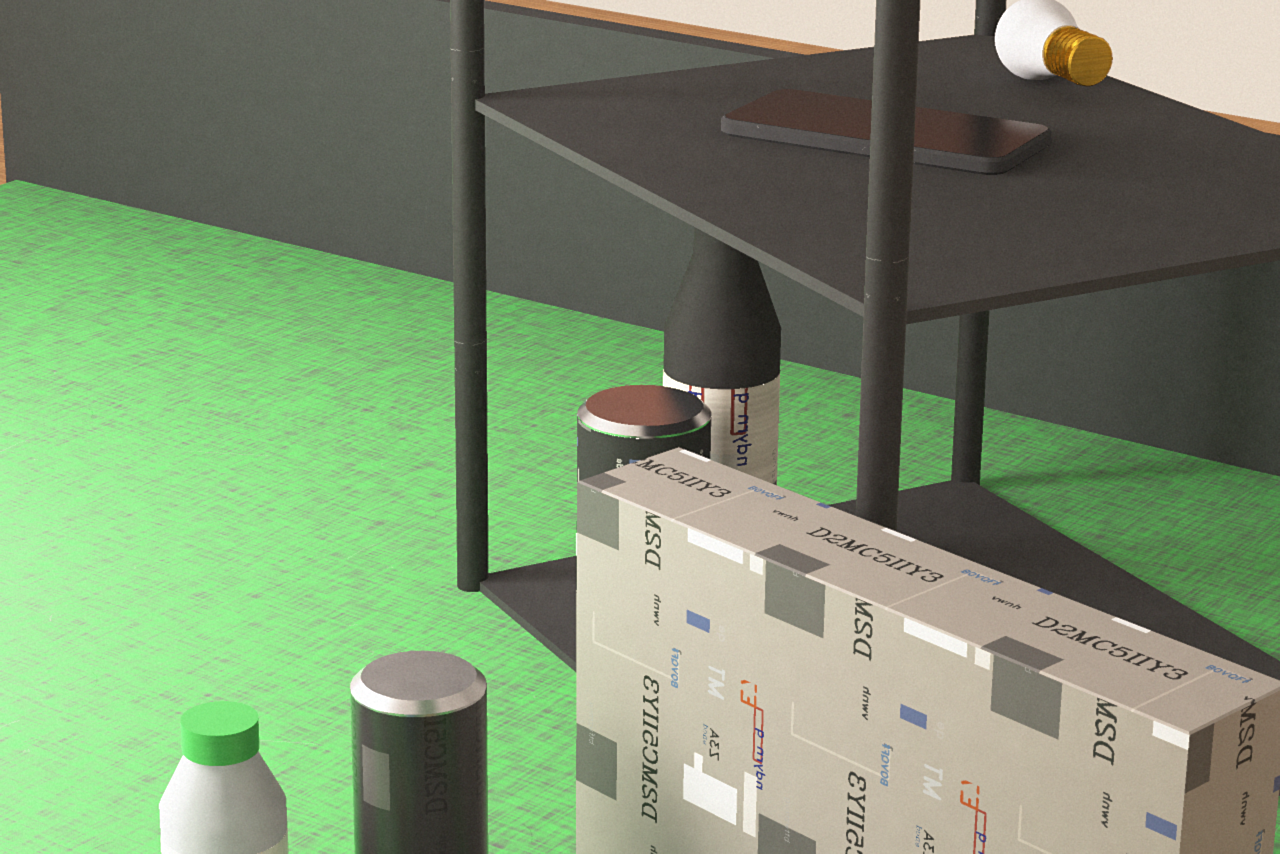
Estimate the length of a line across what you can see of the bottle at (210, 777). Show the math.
Physical size ≈ 3.9 cm
Edges: (172, 777), (274, 777)
Apparent size = 274 - 172 = 102 px
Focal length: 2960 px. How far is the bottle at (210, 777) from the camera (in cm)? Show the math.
Depth = focal length · physical size / apparent size = 2960 · 3.9 / 102 = 113.2 cm
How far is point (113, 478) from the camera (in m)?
1.70
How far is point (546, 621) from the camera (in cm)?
150.6
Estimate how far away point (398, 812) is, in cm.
114.1
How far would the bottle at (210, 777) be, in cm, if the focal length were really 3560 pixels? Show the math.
Depth = focal length · physical size / apparent size = 3560 · 3.9 / 102 = 136.1 cm
